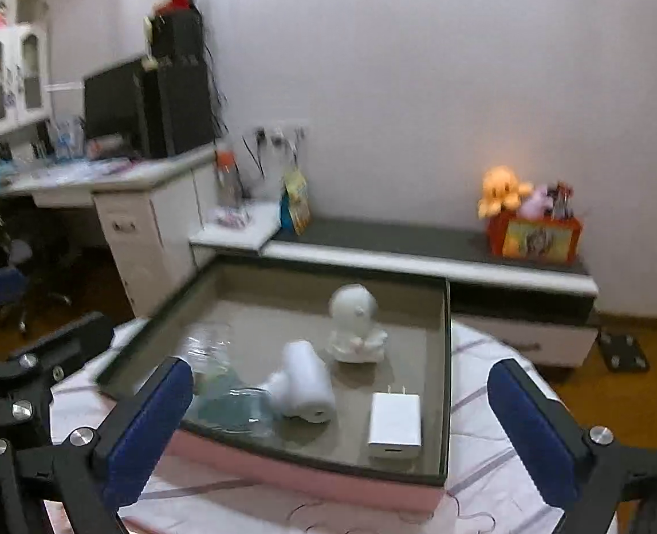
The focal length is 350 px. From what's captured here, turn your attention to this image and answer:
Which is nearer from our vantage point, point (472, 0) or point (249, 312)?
point (249, 312)

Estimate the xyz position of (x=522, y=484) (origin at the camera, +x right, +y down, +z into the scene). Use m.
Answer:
(0.144, 0.164, 0.198)

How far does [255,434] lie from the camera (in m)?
0.214

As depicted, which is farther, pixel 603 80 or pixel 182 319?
pixel 603 80

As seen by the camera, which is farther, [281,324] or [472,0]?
[472,0]

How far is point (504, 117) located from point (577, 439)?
1.304 m

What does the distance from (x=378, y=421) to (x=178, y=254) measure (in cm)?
112.6

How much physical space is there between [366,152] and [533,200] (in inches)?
25.16

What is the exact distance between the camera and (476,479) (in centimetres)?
21.1

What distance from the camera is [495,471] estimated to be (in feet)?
0.701

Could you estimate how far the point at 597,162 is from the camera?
40.42 inches

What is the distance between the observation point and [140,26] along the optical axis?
4.070 ft

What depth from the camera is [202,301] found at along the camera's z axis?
394 mm

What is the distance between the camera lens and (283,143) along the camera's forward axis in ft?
4.418

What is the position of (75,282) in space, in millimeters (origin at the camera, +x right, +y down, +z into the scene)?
(-1585, 101, 1797)

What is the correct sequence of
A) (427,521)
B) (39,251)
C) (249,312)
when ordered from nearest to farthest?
(427,521)
(249,312)
(39,251)

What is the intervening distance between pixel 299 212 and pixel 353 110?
0.439m

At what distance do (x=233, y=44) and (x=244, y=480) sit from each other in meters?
1.479

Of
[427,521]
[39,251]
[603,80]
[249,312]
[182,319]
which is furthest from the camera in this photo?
[39,251]

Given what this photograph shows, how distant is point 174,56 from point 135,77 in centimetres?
16.5

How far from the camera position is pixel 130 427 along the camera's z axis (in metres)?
0.070

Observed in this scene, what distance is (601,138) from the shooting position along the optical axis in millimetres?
979

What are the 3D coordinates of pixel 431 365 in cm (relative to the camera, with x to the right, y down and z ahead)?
(9.6, 9.2, 31.3)
